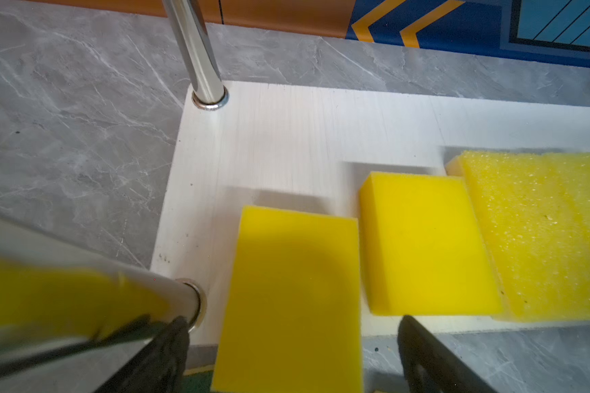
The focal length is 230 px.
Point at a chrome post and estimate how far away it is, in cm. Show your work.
Position in the image: (186, 31)
Opposite edges: (183, 56), (211, 48)
Apparent size = √((211 − 183)² + (56 − 48)²) = 29 px
Physical size ≈ 2.0 cm
Distance from the camera = focal length × physical size / apparent size = 230 × 2.0 / 29 = 15.9 cm
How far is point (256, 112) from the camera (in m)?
0.20
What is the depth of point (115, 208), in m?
0.22
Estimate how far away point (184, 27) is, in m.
0.14
